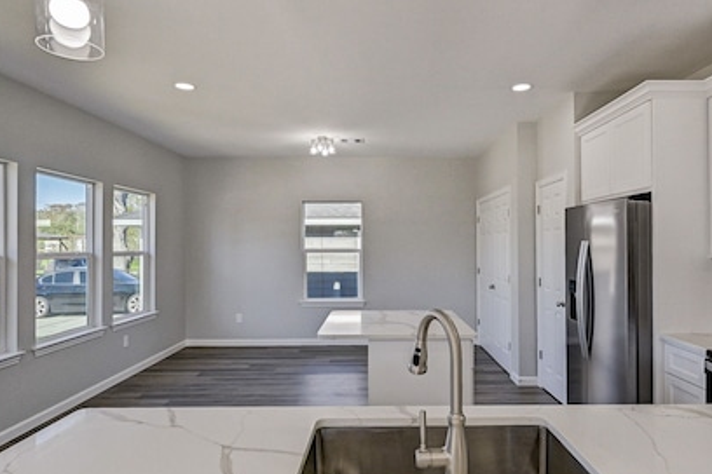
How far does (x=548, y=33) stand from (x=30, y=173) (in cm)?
374

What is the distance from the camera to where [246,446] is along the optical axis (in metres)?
1.12

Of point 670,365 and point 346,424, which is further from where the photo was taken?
point 670,365

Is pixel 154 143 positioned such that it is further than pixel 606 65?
Yes

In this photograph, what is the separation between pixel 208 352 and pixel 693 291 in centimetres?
522

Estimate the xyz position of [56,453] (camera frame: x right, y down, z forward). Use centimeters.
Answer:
(-69, 50, 112)

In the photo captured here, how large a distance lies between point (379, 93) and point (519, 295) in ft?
7.57

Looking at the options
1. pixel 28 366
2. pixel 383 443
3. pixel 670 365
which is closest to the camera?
pixel 383 443

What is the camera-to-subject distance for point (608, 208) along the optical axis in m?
2.77

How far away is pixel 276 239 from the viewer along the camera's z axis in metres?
6.34

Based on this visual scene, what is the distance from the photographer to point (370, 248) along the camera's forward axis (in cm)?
629

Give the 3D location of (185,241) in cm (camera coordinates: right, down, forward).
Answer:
(-224, 7, 639)

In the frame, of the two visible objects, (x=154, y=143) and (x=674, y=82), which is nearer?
(x=674, y=82)

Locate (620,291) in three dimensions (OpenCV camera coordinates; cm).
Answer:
(157, 33, 263)

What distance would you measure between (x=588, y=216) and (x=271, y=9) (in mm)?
2281

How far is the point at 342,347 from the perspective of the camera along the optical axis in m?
6.04

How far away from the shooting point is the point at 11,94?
3.49 m

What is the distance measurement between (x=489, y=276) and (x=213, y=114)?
3496mm

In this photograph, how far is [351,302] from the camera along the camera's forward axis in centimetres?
627

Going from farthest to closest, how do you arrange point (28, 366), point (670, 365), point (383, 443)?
point (28, 366) > point (670, 365) > point (383, 443)

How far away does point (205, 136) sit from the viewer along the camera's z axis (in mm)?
5169

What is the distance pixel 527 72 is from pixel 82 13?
9.03ft

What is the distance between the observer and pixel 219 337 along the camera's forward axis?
634cm
